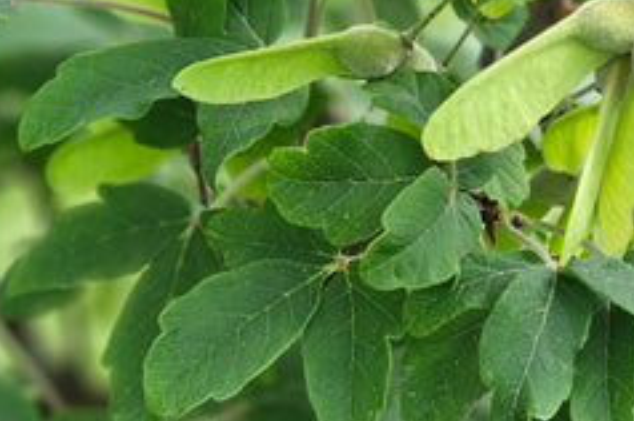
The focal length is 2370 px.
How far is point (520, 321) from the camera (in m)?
0.380
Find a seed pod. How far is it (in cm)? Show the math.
Location: (291, 65)
Edges: (174, 86), (406, 43)
Apparent span = √((406 - 174)² + (86 - 43)²) = 236 px
True span ≈ 3.8 cm
Depth = focal length · true span / apparent span = 2370 · 3.8 / 236 = 38.2 cm
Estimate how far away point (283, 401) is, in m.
0.492
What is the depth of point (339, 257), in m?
0.398
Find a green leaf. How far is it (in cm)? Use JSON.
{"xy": [142, 337], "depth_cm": 41.5}
